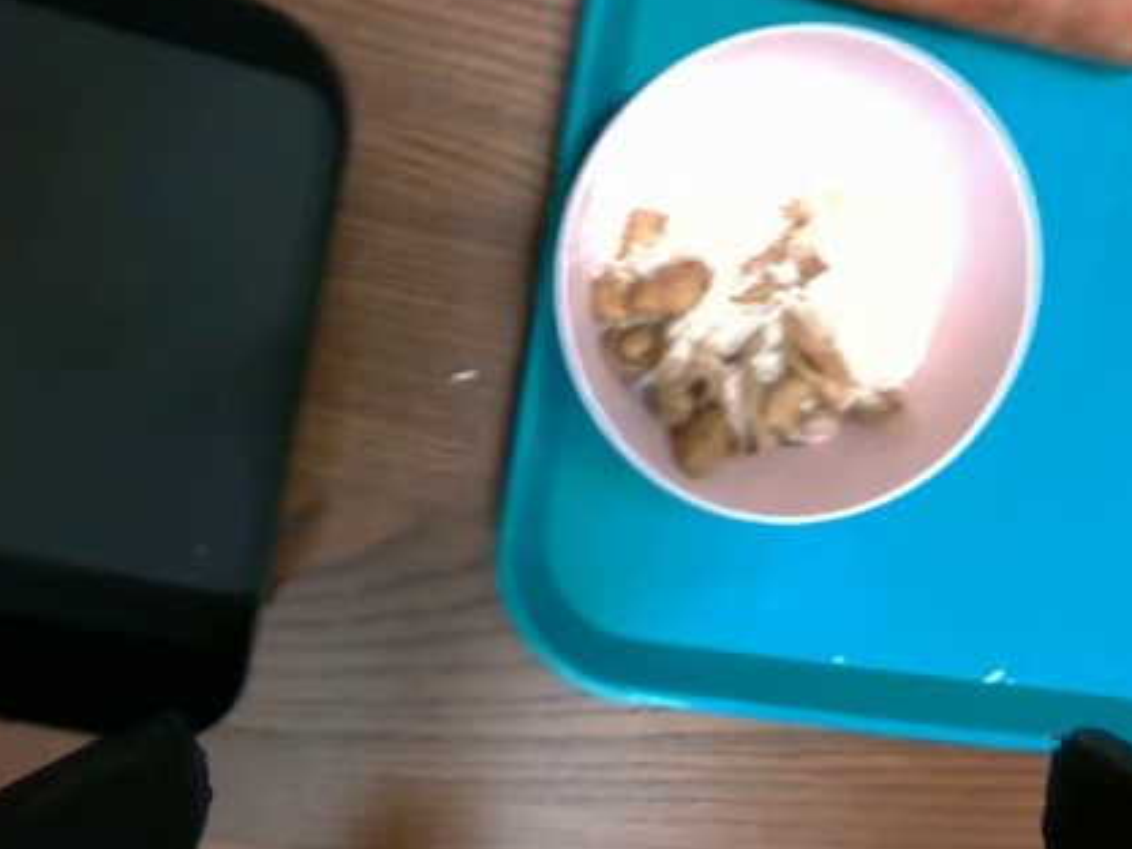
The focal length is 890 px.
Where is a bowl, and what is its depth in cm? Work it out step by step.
Pixel: (804, 107)
Edges: (797, 25), (797, 523)
Size in pixels = 523 - 25 = 498 px
Physical size: about 12.0 cm
Distance from the camera = focal length * physical size / size in pixels = 890 * 12.0 / 498 = 21.4 cm
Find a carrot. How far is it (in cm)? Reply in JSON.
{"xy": [1111, 9], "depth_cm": 23.0}
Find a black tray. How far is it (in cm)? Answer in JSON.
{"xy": [55, 123], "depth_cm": 22.7}
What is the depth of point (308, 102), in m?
0.233
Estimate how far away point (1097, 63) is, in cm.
25.6
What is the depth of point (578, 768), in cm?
29.0
